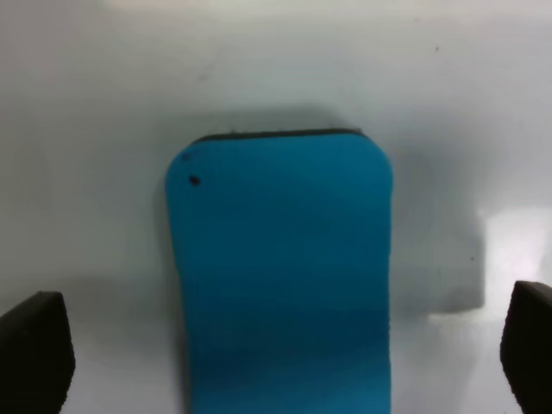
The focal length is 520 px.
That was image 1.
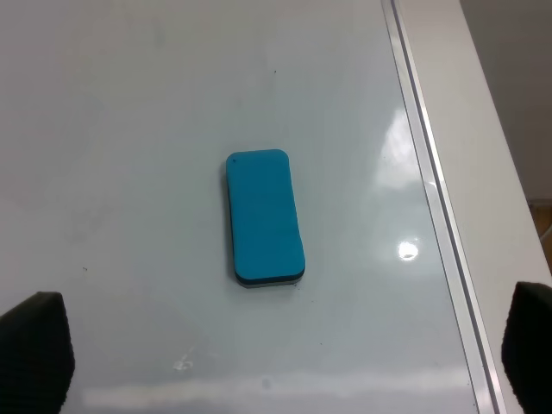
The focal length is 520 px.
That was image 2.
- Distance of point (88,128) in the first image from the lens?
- Around 128 mm
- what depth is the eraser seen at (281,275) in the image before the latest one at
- Around 130 mm
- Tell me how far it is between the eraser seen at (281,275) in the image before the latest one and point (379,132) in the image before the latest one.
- Around 43 mm
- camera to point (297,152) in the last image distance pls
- Around 489 mm
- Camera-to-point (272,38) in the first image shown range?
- Around 124 mm
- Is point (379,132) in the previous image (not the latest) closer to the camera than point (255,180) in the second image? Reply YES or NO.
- YES
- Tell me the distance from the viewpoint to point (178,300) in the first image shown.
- Around 139 mm
